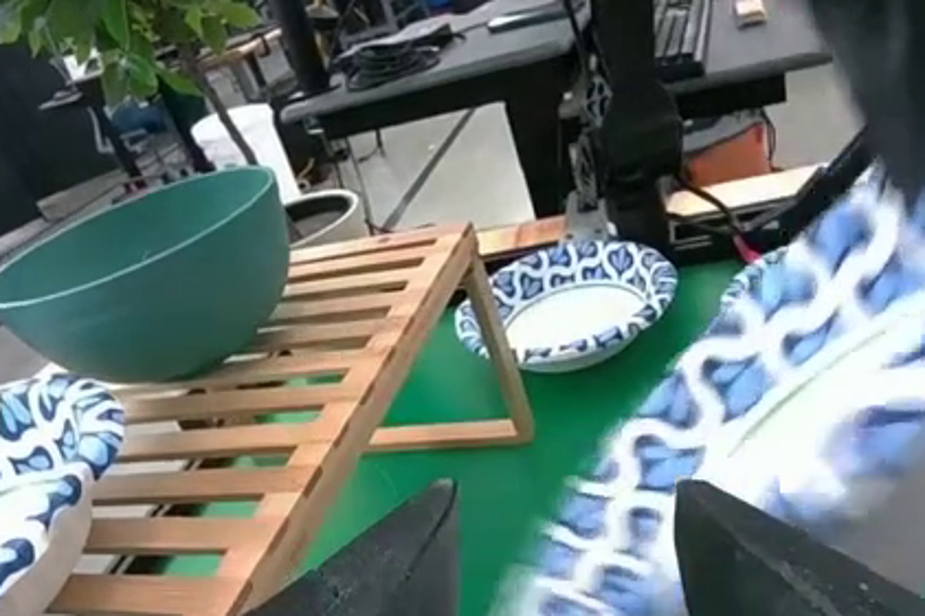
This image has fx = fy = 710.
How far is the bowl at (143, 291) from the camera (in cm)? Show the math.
True size: about 12.7 cm
Edge pixels: (24, 341), (286, 239)
Size in pixels = sqrt((286 - 24)^2 + (341 - 239)^2) = 281 px
Depth = focal length * true size / size in pixels = 710 * 12.7 / 281 = 32.1 cm
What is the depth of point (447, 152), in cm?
397.2
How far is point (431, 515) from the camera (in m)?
0.091
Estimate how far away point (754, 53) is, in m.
0.942
